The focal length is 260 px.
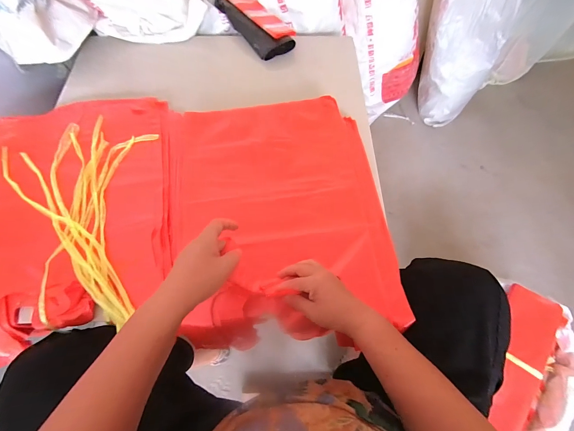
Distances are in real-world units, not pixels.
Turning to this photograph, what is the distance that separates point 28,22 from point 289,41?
612 mm

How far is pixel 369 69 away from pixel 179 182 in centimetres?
86.0

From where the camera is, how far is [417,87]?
47.65 inches

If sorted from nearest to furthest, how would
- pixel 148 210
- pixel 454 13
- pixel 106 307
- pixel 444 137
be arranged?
pixel 106 307 → pixel 148 210 → pixel 454 13 → pixel 444 137

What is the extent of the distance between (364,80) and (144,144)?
2.824 ft

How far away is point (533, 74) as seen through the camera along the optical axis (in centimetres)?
138.4

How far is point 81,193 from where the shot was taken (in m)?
0.547

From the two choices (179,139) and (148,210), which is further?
(179,139)

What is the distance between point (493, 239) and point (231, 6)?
4.175ft

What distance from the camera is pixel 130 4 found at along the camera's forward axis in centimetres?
70.3

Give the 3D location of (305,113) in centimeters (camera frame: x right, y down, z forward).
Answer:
(4.3, -23.9, 62.5)

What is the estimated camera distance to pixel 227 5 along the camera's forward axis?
78.3 centimetres

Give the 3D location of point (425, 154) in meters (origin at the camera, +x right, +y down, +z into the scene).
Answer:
(0.615, -0.270, 1.168)

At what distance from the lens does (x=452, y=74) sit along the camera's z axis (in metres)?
1.039

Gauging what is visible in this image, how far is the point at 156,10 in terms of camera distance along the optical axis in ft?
2.454

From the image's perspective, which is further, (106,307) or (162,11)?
(162,11)

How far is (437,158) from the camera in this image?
1.149m

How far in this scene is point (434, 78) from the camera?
1065 millimetres

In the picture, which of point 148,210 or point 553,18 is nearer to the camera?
point 148,210

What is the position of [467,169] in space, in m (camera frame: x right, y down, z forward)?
(0.782, -0.196, 1.140)

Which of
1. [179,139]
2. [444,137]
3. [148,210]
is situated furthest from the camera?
[444,137]

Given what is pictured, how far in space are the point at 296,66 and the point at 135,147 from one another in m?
0.520

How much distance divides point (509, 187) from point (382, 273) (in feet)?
3.431
